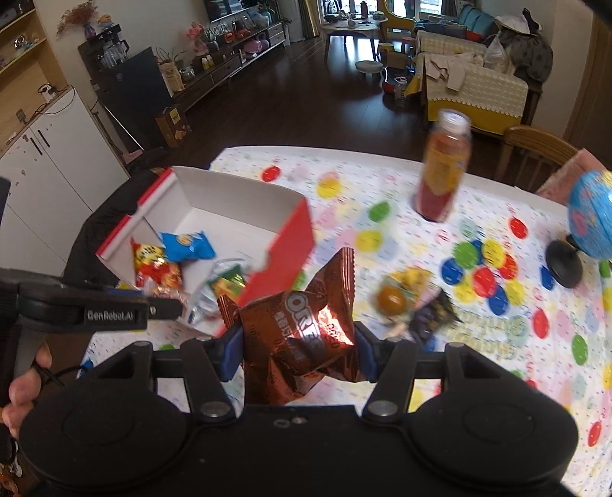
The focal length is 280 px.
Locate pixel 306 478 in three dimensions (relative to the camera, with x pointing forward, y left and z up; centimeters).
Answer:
(3.8, -0.1, -3.7)

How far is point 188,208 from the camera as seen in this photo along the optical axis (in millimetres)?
537

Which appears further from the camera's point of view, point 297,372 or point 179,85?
point 179,85

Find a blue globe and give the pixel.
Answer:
(591, 218)

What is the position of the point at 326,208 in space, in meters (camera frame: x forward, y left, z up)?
(0.493, -0.047, 0.091)

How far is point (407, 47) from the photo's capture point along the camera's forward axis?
9.304 ft

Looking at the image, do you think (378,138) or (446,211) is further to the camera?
(378,138)

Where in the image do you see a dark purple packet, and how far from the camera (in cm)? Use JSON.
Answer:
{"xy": [432, 317], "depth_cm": 33.0}

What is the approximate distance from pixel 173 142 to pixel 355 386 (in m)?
2.367

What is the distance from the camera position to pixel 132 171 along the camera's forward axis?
76.89 inches

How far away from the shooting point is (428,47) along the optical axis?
1.717m

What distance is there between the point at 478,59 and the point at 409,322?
81.61 inches

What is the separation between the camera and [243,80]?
2.784m

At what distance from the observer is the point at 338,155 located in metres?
0.571

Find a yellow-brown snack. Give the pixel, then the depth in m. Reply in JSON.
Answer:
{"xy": [392, 298], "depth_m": 0.354}

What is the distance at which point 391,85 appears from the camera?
6.697ft

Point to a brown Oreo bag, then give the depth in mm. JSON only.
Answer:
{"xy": [306, 325], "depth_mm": 126}

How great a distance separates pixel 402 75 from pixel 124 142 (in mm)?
2546

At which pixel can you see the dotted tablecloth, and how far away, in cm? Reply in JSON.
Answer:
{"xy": [383, 184], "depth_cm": 50.7}

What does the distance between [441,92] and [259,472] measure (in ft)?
6.549

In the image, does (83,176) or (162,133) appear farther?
(162,133)

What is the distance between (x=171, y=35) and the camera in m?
1.979
